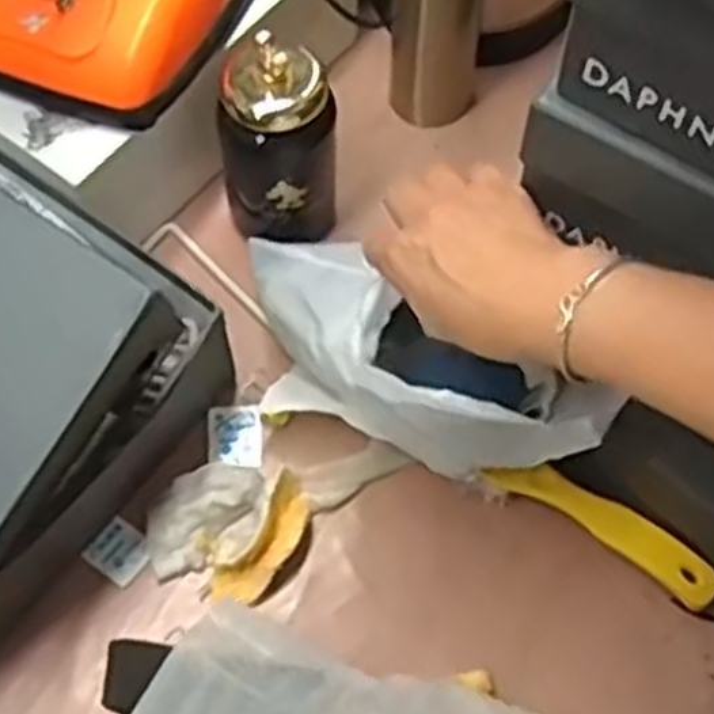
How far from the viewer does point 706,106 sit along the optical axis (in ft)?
1.43

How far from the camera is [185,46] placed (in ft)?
2.27

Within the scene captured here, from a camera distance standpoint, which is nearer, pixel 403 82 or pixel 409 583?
pixel 409 583

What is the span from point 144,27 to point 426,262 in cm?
28.1

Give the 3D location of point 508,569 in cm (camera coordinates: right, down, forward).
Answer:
(9.4, 13.3, 67.1)

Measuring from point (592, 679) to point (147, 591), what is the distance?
278 mm

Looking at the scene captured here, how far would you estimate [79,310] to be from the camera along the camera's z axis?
1.855 feet

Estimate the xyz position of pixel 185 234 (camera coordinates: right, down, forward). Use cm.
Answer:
(-12.7, -8.9, 78.6)

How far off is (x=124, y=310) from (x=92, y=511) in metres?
0.16

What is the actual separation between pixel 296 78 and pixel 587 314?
31.5 centimetres

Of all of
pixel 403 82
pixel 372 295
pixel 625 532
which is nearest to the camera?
pixel 372 295

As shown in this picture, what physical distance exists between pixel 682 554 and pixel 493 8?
411 mm

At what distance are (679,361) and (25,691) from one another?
0.44 m

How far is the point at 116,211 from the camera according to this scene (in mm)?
780

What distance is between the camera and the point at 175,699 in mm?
540

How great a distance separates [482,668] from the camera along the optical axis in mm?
632

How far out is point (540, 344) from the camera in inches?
19.05

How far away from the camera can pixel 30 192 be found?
0.72 meters

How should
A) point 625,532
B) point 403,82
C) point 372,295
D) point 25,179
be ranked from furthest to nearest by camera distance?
1. point 403,82
2. point 25,179
3. point 625,532
4. point 372,295

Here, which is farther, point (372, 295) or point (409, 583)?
point (409, 583)

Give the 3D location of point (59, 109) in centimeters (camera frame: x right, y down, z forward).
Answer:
(-19.5, -16.1, 70.0)

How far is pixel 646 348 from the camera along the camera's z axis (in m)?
0.43
